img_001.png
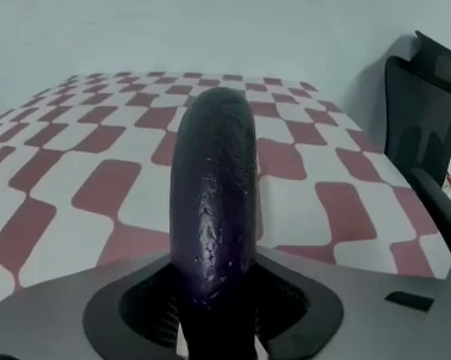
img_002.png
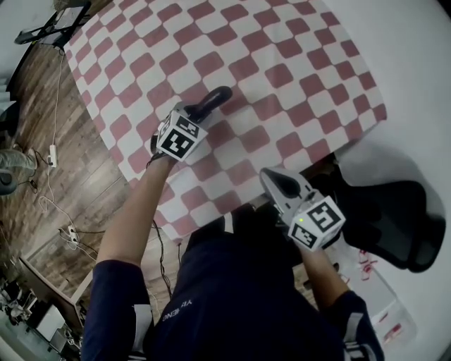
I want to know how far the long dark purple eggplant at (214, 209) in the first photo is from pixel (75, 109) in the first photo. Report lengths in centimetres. 45.9
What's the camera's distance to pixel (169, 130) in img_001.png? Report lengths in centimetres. 28.0
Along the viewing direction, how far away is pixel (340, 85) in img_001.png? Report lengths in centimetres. 58.9
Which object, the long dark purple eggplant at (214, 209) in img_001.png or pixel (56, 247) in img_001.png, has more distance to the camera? pixel (56, 247) in img_001.png
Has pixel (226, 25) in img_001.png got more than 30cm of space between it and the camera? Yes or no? yes
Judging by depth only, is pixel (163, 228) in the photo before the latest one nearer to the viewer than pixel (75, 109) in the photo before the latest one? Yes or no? yes
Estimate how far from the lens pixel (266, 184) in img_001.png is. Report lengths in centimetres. 21.4
